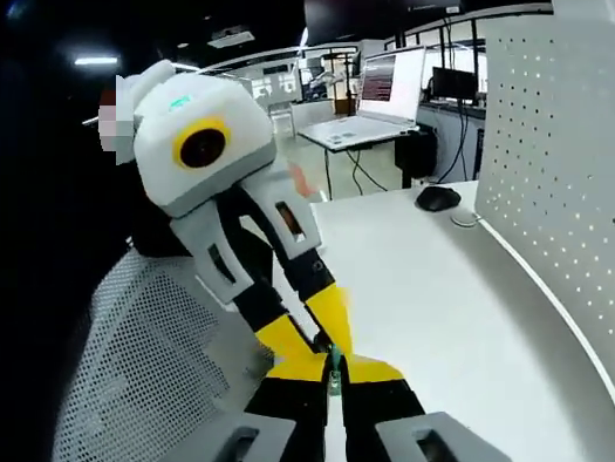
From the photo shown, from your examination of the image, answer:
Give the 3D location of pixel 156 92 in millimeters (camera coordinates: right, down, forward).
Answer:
(-77, -68, 92)

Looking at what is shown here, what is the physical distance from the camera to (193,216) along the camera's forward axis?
0.448 ft

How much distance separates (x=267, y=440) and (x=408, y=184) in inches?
35.13

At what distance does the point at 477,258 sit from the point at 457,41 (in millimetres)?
5151

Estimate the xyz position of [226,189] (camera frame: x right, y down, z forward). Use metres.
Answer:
(-0.048, -0.025, 0.141)

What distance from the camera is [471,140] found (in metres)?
1.688

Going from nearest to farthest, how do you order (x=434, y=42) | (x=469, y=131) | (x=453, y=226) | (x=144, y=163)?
(x=144, y=163)
(x=453, y=226)
(x=469, y=131)
(x=434, y=42)

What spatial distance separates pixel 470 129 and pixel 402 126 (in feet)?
5.400

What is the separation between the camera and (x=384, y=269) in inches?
13.33

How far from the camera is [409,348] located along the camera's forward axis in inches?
8.94

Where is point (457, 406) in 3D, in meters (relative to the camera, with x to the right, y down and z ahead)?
(0.136, 0.166, 0.157)

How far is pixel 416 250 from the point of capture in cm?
35.9

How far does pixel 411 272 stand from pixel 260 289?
260 millimetres

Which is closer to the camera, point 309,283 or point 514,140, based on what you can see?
point 309,283

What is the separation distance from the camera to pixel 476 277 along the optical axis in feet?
0.935

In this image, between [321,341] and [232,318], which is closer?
[321,341]

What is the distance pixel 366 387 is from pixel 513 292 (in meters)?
0.310

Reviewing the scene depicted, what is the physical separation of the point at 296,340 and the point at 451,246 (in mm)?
330

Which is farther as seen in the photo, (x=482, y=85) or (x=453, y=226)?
(x=482, y=85)

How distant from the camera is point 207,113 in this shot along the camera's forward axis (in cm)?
8.7

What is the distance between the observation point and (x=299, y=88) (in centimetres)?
466.1

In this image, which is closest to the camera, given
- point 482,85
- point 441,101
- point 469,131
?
point 469,131

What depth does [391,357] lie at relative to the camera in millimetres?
224
